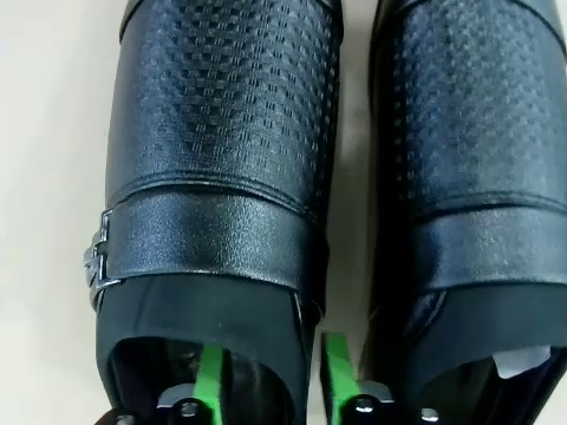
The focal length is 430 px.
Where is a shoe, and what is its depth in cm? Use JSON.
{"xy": [208, 255], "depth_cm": 10.3}
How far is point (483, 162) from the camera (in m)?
0.115
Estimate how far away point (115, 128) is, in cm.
12.1
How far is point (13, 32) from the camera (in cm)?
16.5
